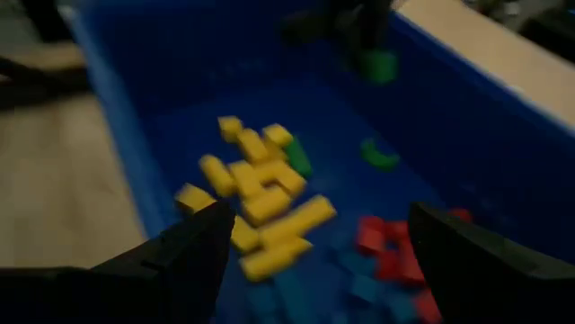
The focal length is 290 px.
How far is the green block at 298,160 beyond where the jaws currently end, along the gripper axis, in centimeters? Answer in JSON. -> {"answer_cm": 36.3}
